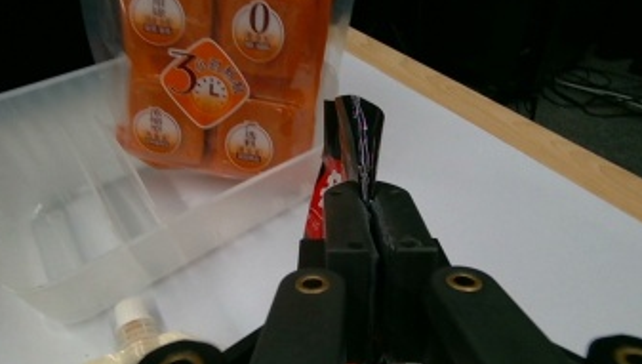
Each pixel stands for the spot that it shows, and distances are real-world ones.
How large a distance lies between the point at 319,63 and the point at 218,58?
6.8cm

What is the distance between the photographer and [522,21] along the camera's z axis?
141.0 cm

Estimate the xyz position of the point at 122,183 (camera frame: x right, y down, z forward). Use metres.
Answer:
(-0.164, 0.002, 0.344)

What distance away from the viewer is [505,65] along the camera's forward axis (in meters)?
1.539

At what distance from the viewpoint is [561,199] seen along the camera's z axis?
0.312 metres

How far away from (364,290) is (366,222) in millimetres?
17

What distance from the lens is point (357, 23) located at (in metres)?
1.563

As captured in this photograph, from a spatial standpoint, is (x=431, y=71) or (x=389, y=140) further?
(x=431, y=71)

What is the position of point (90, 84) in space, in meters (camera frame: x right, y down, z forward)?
(-0.167, -0.070, 0.302)

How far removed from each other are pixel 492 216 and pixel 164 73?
255 millimetres

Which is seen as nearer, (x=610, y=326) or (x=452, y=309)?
(x=452, y=309)

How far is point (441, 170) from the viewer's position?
0.343m

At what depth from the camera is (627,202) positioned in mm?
324

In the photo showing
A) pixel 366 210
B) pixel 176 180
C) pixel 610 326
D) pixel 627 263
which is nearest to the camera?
pixel 366 210

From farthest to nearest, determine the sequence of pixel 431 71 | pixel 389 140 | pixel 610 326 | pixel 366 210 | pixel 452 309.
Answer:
pixel 431 71
pixel 389 140
pixel 610 326
pixel 366 210
pixel 452 309

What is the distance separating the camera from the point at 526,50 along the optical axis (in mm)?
1493

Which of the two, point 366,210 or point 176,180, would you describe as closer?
point 366,210

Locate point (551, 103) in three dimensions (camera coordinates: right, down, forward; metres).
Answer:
(0.916, -0.310, 1.621)

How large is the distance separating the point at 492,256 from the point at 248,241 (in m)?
0.169

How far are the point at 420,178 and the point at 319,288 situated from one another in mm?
278

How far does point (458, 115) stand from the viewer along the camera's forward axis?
427 millimetres

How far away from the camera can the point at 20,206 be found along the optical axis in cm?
31.1

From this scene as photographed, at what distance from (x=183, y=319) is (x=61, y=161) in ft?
0.538
